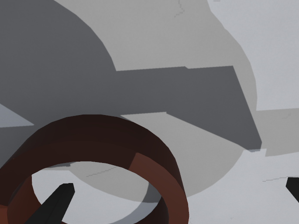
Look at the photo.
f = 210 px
Depth comparison of the spot at pixel 199,211 and the spot at pixel 268,0: the farther is the spot at pixel 199,211.
The scene depth at the spot at pixel 250,63 is ten centimetres.
Subtracting the depth of the spot at pixel 276,36 from that of the spot at pixel 202,165 gives three centimetres.
The distance between the lens and the spot at pixel 227,102 is ten centimetres.
The spot at pixel 130,71 sits nine centimetres from the camera.
